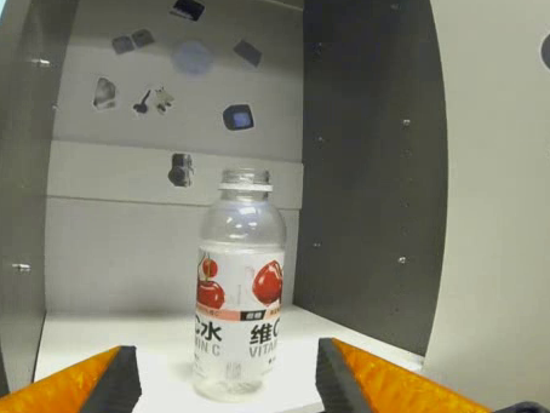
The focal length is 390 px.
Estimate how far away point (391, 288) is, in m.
0.36
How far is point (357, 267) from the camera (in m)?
0.42
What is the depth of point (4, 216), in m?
0.19
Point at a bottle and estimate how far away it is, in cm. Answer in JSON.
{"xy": [233, 303], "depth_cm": 24.7}
